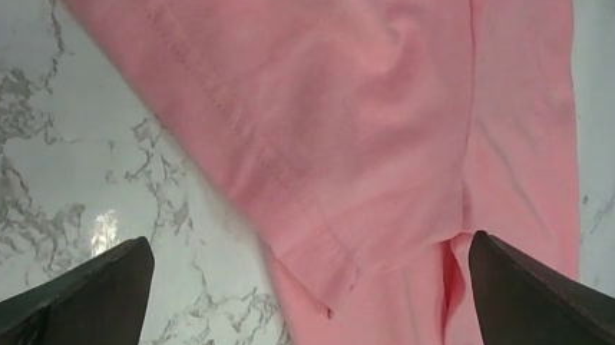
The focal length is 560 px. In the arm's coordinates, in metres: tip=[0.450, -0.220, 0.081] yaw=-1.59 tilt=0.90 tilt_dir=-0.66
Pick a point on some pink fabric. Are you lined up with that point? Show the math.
Pink fabric: at (341, 22)
Spot straight below the gripper: (201, 206)
Error right in the picture ≈ 0.053 m
Error up in the picture ≈ 0.064 m
Picture right, in the arm's axes = (cos(yaw), sin(yaw)) = (cos(-1.59), sin(-1.59)) = (-0.019, -1.000)
Picture up, in the arm's axes = (-sin(yaw), cos(yaw)) = (1.000, -0.019)
Move = error right · picture right + error up · picture up = 0.053 · (-0.019, -1.000) + 0.064 · (1.000, -0.019) = (0.063, -0.054) m
Target = tip + move = (0.450, -0.220) + (0.063, -0.054) = (0.513, -0.274) m
Length of the move = √(0.063² + (-0.054)²) = 0.083 m
Lined up (within 0.02 m)? 0.083 ≥ 0.02, so no
